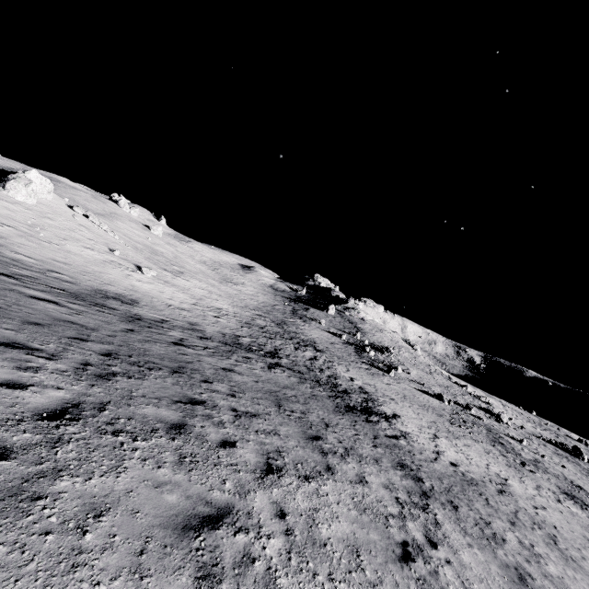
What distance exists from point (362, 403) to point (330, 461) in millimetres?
12782

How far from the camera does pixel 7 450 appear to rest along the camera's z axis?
3721mm

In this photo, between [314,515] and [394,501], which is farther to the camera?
[394,501]

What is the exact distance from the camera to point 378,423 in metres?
16.5

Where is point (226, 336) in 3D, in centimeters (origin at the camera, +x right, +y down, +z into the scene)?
(-562, 348, 2445)

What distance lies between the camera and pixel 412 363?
209 ft

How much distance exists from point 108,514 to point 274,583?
2213mm

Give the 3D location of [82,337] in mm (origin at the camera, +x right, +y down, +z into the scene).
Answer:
(-6674, 1346, 9266)

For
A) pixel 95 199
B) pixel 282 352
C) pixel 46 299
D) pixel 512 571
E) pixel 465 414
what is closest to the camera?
pixel 512 571

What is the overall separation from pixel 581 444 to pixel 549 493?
211 ft

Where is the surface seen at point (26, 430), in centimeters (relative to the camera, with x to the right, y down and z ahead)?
(-384, 194, 421)

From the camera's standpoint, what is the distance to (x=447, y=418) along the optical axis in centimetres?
2958

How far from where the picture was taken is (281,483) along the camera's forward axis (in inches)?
237

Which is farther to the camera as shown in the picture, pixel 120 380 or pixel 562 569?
pixel 562 569

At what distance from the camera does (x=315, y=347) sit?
3947cm

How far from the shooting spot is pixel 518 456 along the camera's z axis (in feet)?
86.3

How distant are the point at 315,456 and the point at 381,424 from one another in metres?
9.92

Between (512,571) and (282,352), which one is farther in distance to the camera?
(282,352)

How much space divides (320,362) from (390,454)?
62.5 feet

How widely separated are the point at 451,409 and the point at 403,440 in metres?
25.2

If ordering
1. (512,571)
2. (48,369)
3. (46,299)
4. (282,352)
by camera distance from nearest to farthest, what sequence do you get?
(48,369), (512,571), (46,299), (282,352)

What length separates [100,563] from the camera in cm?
293

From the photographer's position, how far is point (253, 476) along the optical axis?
5.82 meters
